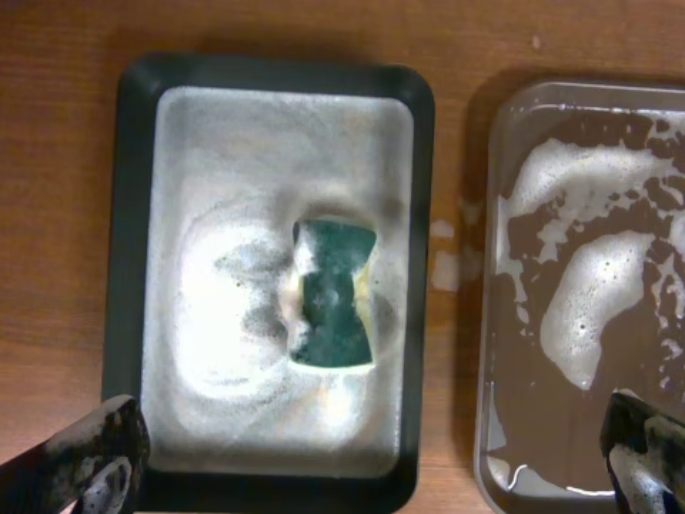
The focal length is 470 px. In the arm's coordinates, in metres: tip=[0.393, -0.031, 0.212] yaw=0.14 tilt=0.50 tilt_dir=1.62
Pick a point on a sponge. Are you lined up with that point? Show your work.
Sponge: at (334, 343)
Where the gripper would land: (361, 325)
Error right in the picture ~ -0.017 m
Error up in the picture ~ -0.011 m
Picture right, in the arm's axes = (cos(yaw), sin(yaw)) = (cos(0.14), sin(0.14)) = (0.990, 0.140)
Picture up, in the arm's axes = (-sin(yaw), cos(yaw)) = (-0.140, 0.990)
Move = error right * picture right + error up * picture up = -0.017 * (0.990, 0.140) + (-0.011) * (-0.140, 0.990) = (-0.015, -0.013) m
New position = tip + move = (0.393, -0.031) + (-0.015, -0.013) = (0.378, -0.044) m
Distance to move = sqrt((-0.015)**2 + (-0.013)**2) = 0.01985 m
Lined up (within 0.02 m)? 0.01985 < 0.02, so yes
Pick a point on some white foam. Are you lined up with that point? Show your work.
White foam: at (600, 287)
Where the gripper would land: (361, 325)
Error right in the picture ~ 0.167 m
Error up in the picture ~ 0.023 m
Picture right, in the arm's axes = (cos(yaw), sin(yaw)) = (cos(0.14), sin(0.14)) = (0.990, 0.140)
Picture up, in the arm's axes = (-sin(yaw), cos(yaw)) = (-0.140, 0.990)
Move = error right * picture right + error up * picture up = 0.167 * (0.990, 0.140) + 0.023 * (-0.140, 0.990) = (0.162, 0.046) m
New position = tip + move = (0.393, -0.031) + (0.162, 0.046) = (0.555, 0.015) m
Distance to move = sqrt(0.162**2 + 0.046**2) = 0.168 m
Lined up (within 0.02 m)? 0.168 >= 0.02, so no
